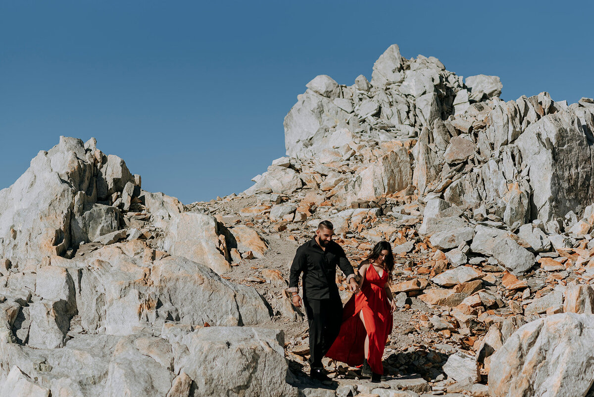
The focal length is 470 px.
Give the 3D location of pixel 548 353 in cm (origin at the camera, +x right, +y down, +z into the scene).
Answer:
(356, 219, 671)

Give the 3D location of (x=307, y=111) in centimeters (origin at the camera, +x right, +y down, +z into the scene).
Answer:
(81, -661, 3600)

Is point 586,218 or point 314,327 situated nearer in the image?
point 314,327

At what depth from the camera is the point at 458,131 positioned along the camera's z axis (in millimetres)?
22125

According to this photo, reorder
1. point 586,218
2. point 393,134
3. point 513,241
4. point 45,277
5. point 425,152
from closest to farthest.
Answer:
point 45,277
point 513,241
point 586,218
point 425,152
point 393,134

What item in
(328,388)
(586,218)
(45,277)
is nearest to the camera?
(328,388)

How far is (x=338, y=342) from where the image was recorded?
7.78m

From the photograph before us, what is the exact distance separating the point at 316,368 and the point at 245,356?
1.64m

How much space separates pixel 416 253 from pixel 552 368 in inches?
333

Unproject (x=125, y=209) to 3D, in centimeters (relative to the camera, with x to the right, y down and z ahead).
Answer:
(-669, 42, 1852)

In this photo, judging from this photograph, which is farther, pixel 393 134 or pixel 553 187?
pixel 393 134

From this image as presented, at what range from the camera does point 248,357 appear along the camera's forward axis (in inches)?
241

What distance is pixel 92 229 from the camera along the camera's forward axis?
16297mm

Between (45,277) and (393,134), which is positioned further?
(393,134)

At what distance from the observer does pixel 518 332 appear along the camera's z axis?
22.9 ft

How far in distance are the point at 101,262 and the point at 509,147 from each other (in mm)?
15413

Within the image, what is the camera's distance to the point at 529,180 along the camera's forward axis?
17.9 metres

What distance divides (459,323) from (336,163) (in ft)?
54.7

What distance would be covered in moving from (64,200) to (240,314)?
8977mm

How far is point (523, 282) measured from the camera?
41.7 feet

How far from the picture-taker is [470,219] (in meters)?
16.8

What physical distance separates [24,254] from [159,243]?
411 centimetres

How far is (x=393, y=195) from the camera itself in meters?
20.7
